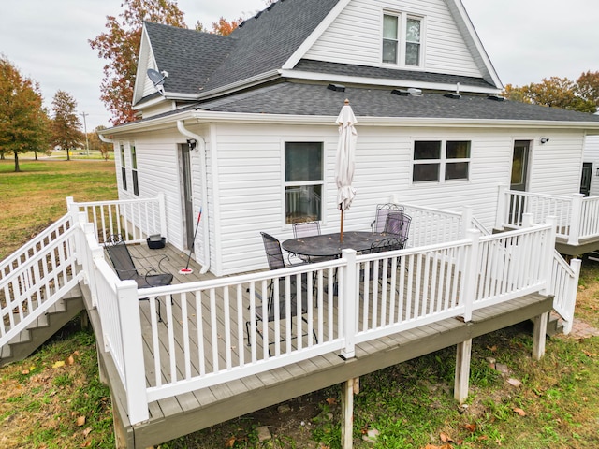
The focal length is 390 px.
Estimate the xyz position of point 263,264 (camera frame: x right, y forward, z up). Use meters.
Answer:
(-0.64, 6.94, -0.71)

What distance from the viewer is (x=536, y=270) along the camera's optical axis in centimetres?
544

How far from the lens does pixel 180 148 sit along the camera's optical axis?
7707mm

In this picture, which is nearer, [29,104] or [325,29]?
[325,29]

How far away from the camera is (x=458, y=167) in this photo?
911cm

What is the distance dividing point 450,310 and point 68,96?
61.6 metres

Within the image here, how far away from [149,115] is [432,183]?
10.9 metres

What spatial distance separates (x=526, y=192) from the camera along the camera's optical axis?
9.64 metres

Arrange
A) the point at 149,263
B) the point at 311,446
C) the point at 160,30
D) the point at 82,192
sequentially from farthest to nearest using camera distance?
1. the point at 82,192
2. the point at 160,30
3. the point at 149,263
4. the point at 311,446

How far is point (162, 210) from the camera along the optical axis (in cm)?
865

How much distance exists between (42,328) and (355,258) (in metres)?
5.03

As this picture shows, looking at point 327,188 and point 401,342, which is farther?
point 327,188

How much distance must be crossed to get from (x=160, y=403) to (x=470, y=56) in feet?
39.2

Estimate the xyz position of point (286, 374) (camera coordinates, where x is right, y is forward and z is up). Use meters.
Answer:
(-0.12, 3.61, -1.39)

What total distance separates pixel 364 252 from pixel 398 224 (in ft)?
4.01

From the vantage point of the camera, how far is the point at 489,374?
17.8ft

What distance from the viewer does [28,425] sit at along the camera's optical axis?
440cm

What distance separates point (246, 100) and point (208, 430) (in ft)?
16.3

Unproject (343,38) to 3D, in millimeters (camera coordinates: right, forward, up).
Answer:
(1064, 9359, 4445)

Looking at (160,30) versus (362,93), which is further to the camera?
(160,30)

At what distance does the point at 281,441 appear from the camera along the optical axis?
420cm

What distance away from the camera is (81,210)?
18141mm

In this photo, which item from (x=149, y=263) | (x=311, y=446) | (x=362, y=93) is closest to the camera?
(x=311, y=446)
